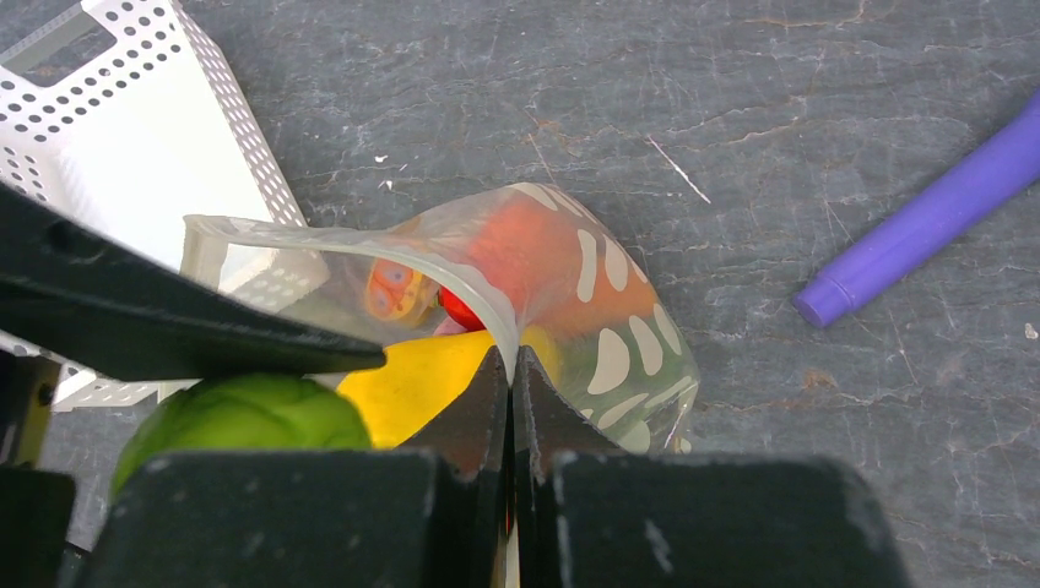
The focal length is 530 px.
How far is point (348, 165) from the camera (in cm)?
43.0
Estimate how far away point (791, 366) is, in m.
0.332
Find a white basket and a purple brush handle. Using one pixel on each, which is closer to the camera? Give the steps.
White basket: pixel (135, 150), depth: about 47.2 cm
Purple brush handle: pixel (998, 170), depth: about 30.6 cm
Comparison: 30.6 < 47.2
Closer to the camera: purple brush handle
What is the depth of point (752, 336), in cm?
34.1
